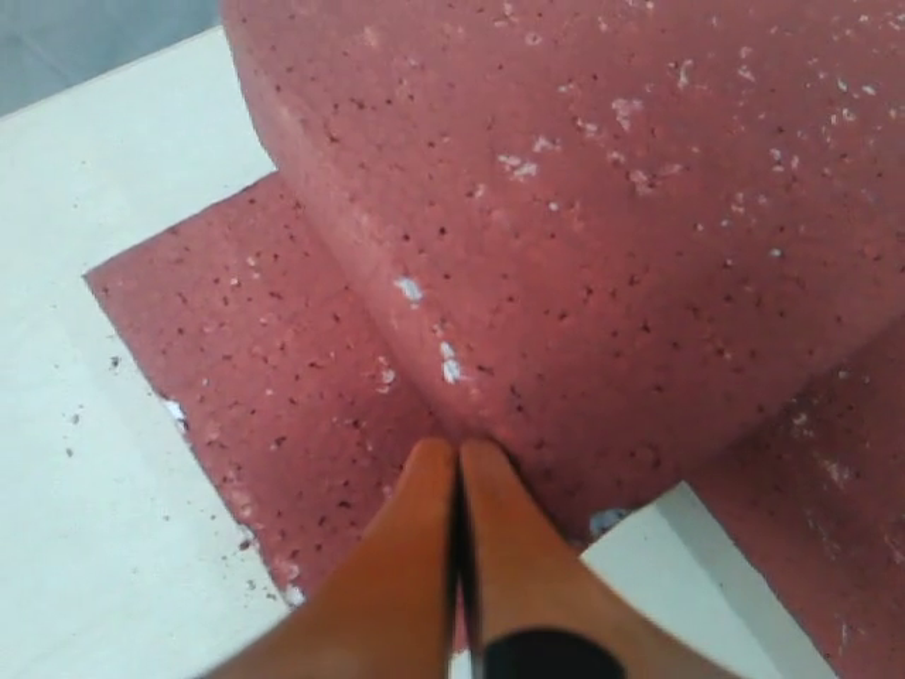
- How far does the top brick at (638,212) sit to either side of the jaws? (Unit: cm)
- Right: 3.1 cm
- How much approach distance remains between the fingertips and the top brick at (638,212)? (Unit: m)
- 0.020 m
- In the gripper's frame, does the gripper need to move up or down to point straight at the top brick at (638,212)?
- Up
